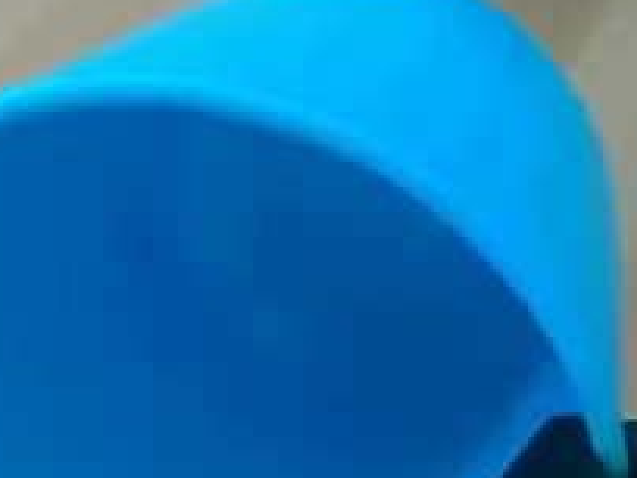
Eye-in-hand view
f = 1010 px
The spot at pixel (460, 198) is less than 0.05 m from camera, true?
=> no
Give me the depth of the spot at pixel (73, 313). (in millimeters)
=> 141 mm
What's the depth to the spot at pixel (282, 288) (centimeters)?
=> 16.4 cm
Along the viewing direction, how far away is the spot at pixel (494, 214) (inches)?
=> 3.5 in
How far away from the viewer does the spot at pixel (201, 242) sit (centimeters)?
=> 15.9 cm
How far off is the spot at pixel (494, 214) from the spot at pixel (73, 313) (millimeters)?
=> 71 mm
